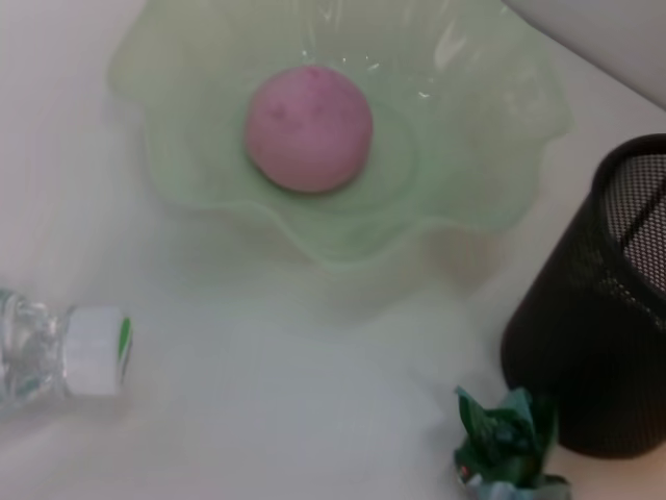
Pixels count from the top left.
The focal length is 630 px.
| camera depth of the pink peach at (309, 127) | 30 centimeters |
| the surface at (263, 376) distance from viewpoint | 27 centimeters |
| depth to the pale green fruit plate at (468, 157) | 34 centimeters |
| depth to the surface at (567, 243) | 22 centimeters |
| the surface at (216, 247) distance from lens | 31 centimeters |
